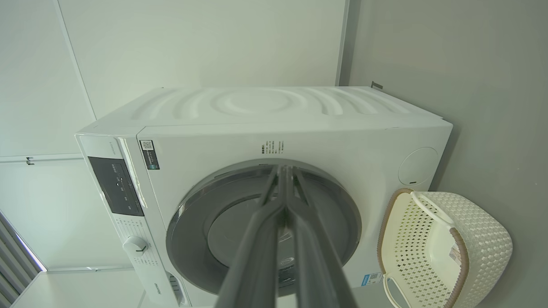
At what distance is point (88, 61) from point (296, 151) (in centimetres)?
91.5

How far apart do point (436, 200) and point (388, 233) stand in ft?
0.617

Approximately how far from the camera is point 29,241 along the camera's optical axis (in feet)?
3.632

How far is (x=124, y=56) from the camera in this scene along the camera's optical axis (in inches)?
33.18

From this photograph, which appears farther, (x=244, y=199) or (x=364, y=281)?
(x=364, y=281)

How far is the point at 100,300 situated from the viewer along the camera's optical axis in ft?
3.551

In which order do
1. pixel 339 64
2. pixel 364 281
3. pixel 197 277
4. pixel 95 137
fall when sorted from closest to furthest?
pixel 95 137 → pixel 197 277 → pixel 364 281 → pixel 339 64

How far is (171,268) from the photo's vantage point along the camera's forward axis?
0.540 m

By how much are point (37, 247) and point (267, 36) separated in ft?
5.209

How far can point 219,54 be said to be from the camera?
35.30 inches

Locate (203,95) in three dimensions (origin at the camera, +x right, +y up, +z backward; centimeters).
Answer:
(-20.1, 16.7, -63.3)

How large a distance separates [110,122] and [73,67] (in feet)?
2.088

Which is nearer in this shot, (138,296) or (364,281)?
(364,281)

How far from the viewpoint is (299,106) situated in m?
0.568

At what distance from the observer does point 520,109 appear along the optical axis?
379mm

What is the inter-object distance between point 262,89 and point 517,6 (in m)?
0.596

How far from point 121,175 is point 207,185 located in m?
0.163

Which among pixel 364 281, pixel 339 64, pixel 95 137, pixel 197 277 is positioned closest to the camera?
pixel 95 137

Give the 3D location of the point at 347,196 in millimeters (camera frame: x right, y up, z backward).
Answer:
(159, -93, -484)

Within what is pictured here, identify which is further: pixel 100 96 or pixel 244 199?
pixel 100 96

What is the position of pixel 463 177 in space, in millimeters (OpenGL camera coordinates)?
(441, -55, -502)

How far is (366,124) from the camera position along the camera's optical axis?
48.2 cm

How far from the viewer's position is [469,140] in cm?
48.5
